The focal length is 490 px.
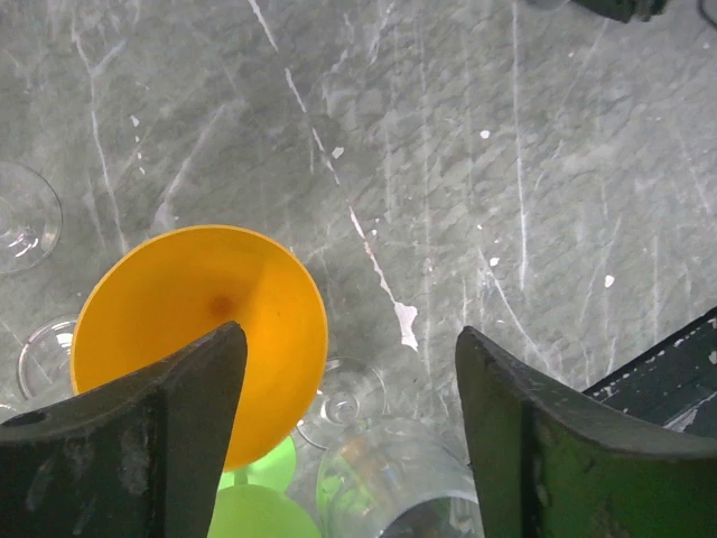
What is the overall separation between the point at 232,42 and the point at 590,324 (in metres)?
0.339

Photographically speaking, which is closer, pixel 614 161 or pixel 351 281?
pixel 351 281

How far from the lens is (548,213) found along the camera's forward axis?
372 mm

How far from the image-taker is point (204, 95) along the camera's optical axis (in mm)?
309

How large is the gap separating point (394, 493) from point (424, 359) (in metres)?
0.183

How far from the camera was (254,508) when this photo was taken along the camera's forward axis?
20.1cm

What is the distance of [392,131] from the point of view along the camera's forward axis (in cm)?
33.9

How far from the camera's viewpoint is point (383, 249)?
343 millimetres

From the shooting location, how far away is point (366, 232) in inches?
13.36

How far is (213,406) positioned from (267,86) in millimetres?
254

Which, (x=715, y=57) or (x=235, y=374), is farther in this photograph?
(x=715, y=57)

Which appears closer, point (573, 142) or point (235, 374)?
point (235, 374)

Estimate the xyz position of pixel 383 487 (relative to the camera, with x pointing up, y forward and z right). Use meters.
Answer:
(-0.084, 0.185, 0.010)

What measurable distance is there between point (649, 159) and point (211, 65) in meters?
0.346

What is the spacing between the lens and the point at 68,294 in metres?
0.298

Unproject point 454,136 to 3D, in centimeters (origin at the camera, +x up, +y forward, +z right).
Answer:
(9.6, 35.0, 7.0)

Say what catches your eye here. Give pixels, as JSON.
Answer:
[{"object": "orange glass", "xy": [198, 325]}]

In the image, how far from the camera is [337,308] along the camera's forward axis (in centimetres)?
33.8
